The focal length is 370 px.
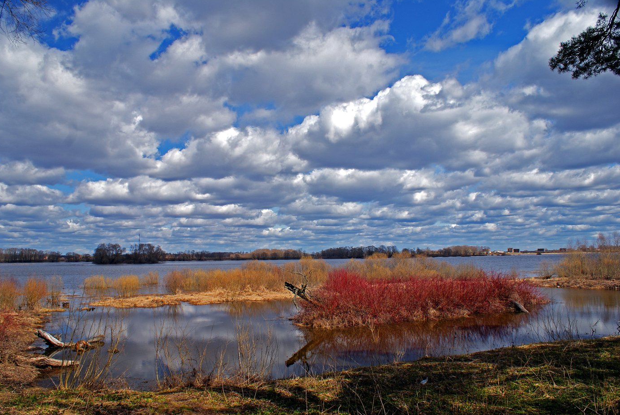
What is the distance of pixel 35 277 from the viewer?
28362mm

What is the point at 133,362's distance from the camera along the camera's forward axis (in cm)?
1280

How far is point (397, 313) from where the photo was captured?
20814mm

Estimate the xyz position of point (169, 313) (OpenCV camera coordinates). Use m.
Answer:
(-9.19, 6.95, 24.12)

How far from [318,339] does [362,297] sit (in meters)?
5.05

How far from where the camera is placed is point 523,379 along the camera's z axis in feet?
21.9

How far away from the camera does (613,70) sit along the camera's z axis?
856cm

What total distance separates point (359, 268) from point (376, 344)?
26.0 m

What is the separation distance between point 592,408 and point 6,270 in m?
90.8

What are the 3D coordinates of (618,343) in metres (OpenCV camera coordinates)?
(7.84, 3.46, 9.35)

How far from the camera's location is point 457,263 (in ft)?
153

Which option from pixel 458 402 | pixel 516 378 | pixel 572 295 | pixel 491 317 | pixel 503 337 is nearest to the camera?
pixel 458 402

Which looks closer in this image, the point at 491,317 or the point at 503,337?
the point at 503,337

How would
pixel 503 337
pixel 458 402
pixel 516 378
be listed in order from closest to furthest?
pixel 458 402, pixel 516 378, pixel 503 337

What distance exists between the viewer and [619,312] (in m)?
21.3

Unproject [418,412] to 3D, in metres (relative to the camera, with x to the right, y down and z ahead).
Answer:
(1.59, 3.01, 5.39)

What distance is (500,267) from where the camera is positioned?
68421mm

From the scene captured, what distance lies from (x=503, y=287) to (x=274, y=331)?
1665 centimetres

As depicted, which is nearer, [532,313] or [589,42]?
[589,42]

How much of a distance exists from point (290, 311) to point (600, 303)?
21443 millimetres

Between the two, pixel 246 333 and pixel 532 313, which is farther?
pixel 532 313

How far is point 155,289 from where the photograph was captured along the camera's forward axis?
39.0 metres

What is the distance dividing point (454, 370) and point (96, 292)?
32327 millimetres
